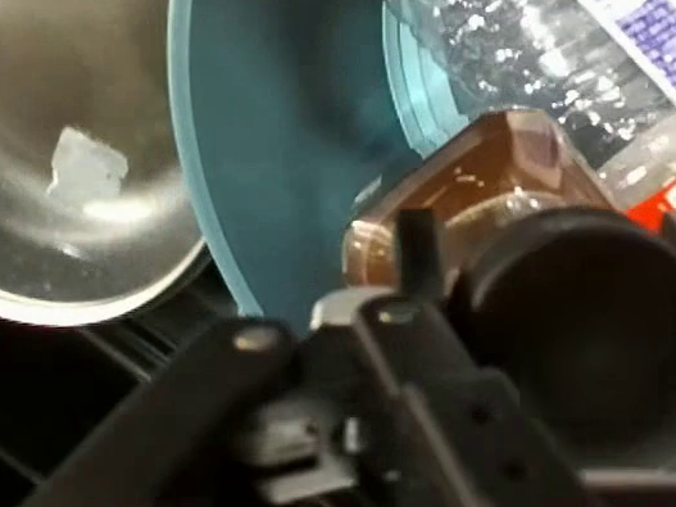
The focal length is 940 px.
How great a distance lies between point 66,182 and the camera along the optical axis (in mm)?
384

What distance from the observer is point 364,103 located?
342 mm

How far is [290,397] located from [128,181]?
34.1cm

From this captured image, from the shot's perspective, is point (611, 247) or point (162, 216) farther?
point (162, 216)

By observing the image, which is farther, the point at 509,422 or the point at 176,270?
the point at 176,270

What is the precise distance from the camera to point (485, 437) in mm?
94

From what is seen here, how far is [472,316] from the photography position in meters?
0.134

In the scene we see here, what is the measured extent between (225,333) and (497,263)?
1.63 inches

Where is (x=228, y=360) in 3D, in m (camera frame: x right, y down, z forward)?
(-0.013, 0.013, 0.115)

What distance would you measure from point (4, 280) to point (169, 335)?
93 mm

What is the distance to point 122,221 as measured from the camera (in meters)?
0.446

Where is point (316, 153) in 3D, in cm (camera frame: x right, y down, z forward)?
(-0.8, -3.6, 33.3)

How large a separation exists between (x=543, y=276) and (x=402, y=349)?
1.14 inches

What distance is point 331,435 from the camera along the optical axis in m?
0.121

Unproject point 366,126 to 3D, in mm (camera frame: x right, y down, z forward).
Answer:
(11, -47, 345)

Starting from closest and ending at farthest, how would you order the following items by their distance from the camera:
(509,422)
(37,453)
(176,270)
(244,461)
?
(509,422)
(244,461)
(176,270)
(37,453)

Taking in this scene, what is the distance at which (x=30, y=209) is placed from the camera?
46.5 centimetres

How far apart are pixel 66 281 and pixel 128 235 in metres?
0.038

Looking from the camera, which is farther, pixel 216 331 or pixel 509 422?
pixel 216 331

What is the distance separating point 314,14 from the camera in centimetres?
31.5

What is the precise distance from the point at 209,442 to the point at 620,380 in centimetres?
6.3

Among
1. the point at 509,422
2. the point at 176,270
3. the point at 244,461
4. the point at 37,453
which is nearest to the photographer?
the point at 509,422

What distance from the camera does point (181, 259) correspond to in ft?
1.366
